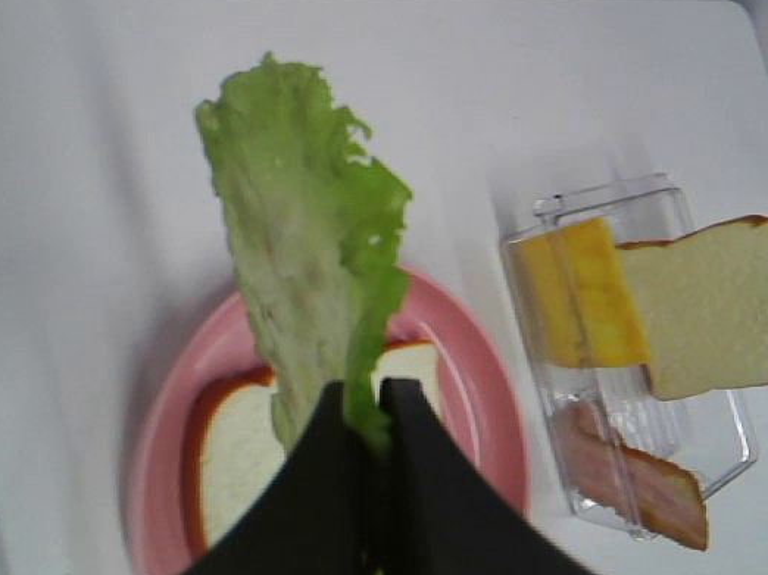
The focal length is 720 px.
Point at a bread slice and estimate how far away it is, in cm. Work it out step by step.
Pixel: (736, 299)
Edge pixels: (724, 223), (756, 384)
Span in pixels = √((756 − 724)² + (384 − 223)²) = 164 px
Actual span ≈ 10.1 cm
Distance from the camera = focal length × actual span / span in pixels = 720 × 10.1 / 164 = 44.3 cm
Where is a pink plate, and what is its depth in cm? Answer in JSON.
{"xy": [480, 405], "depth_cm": 39.8}
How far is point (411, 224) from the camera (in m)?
0.419
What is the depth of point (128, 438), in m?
0.309
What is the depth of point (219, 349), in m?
0.328
